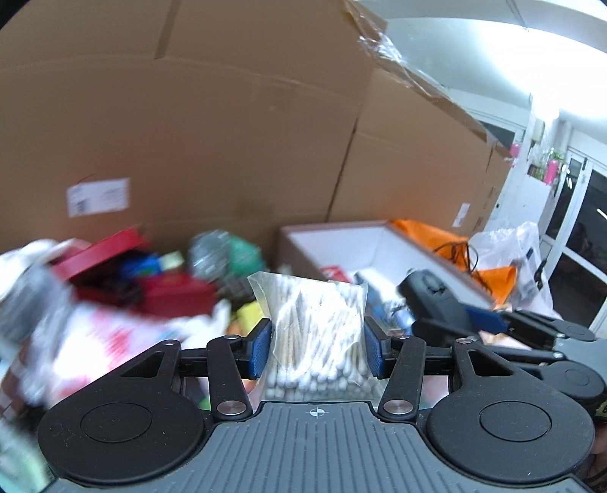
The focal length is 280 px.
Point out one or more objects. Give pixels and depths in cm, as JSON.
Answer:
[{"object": "orange bag", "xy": [429, 235], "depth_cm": 72.4}, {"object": "open white box", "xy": [342, 243], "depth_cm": 56.3}]

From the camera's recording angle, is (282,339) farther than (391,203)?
No

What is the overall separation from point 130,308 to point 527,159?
76.91 inches

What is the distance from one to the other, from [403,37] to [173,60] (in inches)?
88.28

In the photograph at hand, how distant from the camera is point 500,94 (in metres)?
2.031

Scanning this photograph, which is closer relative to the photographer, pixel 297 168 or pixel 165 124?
pixel 165 124

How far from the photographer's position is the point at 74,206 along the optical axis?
0.252 metres

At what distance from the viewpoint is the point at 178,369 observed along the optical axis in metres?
0.082

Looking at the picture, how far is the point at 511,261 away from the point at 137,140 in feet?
2.980

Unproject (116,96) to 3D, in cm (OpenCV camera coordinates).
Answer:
(-22.4, -18.2, 22.2)

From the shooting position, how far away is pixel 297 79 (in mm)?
347

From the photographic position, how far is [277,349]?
0.130 metres

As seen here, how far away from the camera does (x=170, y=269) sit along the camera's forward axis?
12.20 inches

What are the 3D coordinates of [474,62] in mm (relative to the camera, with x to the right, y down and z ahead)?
(1341, -1634, 1678)

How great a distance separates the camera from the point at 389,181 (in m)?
0.584

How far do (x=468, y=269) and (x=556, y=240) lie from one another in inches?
85.17

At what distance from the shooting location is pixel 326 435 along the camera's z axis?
2.05 inches

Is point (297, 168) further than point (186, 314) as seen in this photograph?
Yes
